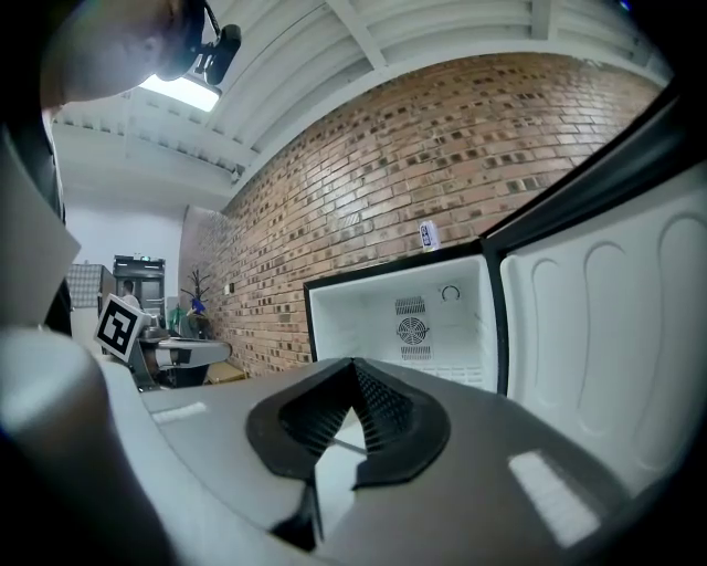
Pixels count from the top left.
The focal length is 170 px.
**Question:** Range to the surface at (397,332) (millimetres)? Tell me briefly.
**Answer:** Somewhere near 499 mm.

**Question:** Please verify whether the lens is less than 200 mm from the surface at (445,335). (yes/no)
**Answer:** no

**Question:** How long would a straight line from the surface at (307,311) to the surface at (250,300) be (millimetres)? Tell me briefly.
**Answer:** 1064 mm

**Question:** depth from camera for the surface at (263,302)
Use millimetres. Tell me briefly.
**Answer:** It's roughly 1104 mm from the lens.

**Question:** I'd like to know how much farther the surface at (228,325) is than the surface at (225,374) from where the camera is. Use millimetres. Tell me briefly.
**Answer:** The surface at (228,325) is farther by 260 mm.

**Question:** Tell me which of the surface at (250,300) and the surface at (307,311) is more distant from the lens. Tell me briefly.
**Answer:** I'd go with the surface at (250,300).

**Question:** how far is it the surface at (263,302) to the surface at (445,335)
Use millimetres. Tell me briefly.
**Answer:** approx 1130 mm

